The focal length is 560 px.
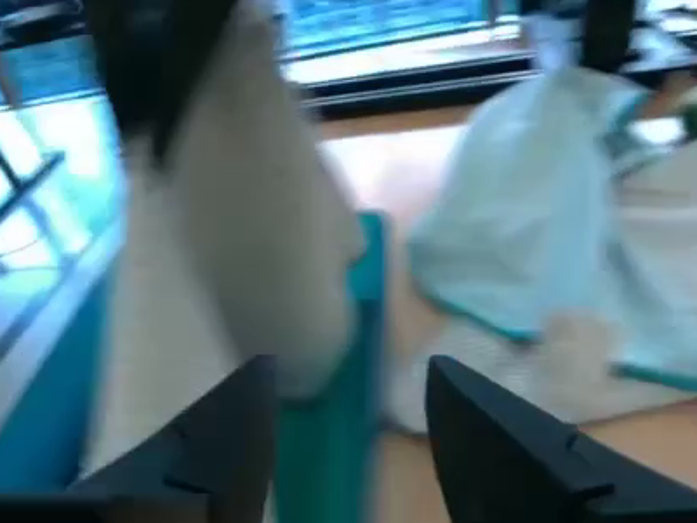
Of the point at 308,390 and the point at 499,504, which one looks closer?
the point at 499,504

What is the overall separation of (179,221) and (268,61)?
0.06 meters

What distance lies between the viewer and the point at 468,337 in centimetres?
34.3

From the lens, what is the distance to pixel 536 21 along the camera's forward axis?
65.0cm

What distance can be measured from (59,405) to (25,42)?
6.521 ft

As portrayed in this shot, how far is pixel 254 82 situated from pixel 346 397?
174mm

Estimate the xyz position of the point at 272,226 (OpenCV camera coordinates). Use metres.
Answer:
(-0.030, -0.013, 0.218)

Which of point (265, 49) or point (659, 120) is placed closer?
point (265, 49)

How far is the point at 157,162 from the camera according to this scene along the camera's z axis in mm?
167

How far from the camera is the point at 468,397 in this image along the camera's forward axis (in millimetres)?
85

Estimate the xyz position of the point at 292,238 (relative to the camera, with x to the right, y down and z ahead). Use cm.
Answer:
(-2.3, -0.9, 22.5)

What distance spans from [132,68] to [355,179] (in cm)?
37.3

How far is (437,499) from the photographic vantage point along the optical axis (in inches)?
10.68

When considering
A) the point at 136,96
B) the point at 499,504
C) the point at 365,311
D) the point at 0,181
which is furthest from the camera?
the point at 0,181

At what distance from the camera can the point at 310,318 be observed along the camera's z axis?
0.25 m

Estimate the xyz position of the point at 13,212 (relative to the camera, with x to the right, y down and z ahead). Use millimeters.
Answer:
(-1583, -231, 2536)

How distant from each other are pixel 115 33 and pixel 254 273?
0.11m

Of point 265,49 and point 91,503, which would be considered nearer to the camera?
point 91,503

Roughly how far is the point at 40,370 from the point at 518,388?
259 mm

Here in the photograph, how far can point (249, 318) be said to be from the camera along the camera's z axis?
242mm

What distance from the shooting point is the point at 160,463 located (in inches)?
2.39

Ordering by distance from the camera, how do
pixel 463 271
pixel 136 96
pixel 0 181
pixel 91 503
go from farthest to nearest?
1. pixel 0 181
2. pixel 463 271
3. pixel 136 96
4. pixel 91 503

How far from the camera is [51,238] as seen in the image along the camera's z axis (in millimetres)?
2295
